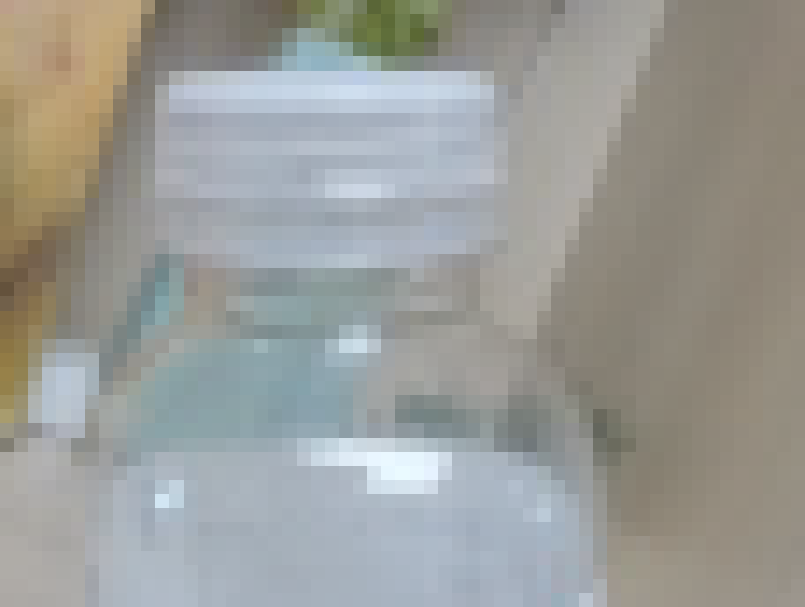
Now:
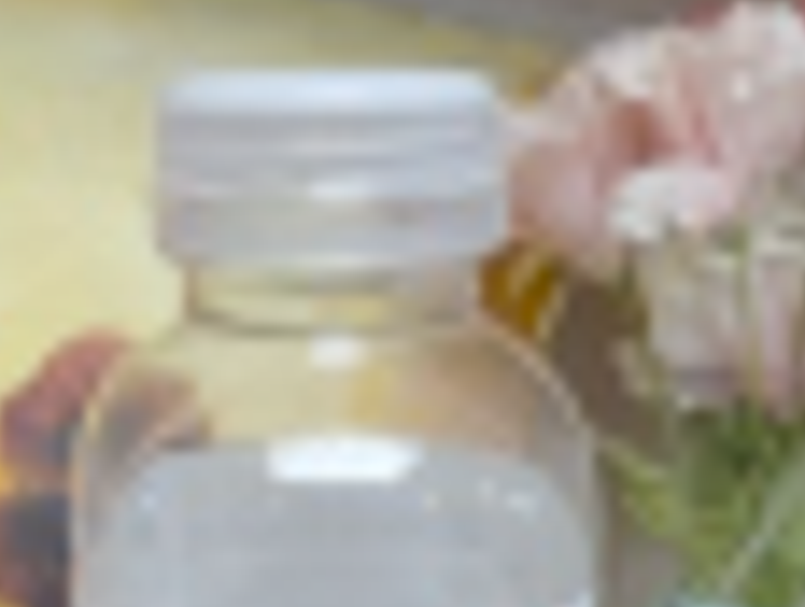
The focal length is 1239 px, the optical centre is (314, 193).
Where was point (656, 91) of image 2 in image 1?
out of view
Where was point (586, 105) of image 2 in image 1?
out of view
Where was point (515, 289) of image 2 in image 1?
out of view
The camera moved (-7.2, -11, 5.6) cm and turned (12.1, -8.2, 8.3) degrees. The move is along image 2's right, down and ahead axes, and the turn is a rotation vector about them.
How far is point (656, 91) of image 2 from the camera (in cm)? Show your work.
In image 1: out of view, so can't triangulate
Depth by eye ≈ 36.6 cm
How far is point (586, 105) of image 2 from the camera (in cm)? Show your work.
In image 1: out of view, so can't triangulate
Depth by eye ≈ 37.8 cm
